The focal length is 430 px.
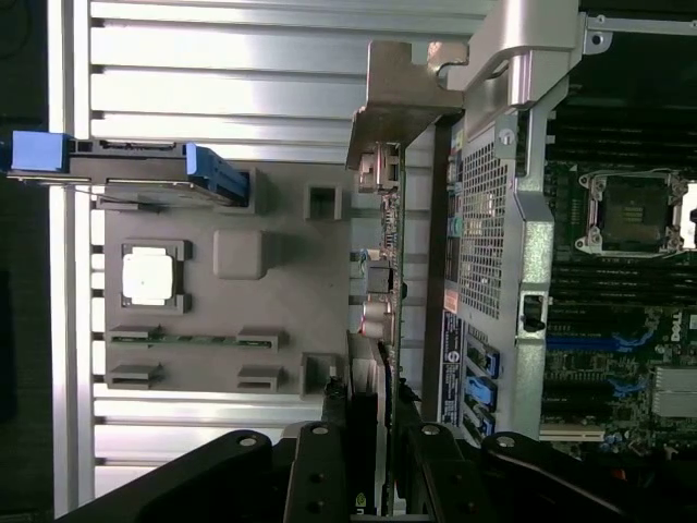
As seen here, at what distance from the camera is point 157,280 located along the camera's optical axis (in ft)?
1.204

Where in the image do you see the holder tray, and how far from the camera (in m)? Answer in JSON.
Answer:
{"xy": [284, 317], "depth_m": 0.390}

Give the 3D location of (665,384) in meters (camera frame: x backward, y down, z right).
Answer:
(-0.384, 0.106, 0.288)

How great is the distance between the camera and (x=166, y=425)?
398mm

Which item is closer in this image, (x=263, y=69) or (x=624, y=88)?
(x=624, y=88)

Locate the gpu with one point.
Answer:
[388,274]

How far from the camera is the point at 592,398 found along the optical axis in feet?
1.265

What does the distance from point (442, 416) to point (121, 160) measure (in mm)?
322

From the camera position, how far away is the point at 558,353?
383 mm

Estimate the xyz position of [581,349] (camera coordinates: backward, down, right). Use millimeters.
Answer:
(-383, 74, 210)

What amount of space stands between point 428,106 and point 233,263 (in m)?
0.163

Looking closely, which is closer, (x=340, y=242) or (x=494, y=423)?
(x=494, y=423)

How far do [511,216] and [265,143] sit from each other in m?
0.235

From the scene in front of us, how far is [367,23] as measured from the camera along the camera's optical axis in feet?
1.243

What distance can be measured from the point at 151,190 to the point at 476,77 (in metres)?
0.211

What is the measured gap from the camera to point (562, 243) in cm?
37.6

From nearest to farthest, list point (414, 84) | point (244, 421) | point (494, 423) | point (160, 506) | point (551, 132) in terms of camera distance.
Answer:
point (160, 506) < point (414, 84) < point (494, 423) < point (551, 132) < point (244, 421)

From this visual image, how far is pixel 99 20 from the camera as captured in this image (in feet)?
1.240

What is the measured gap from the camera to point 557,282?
378 mm
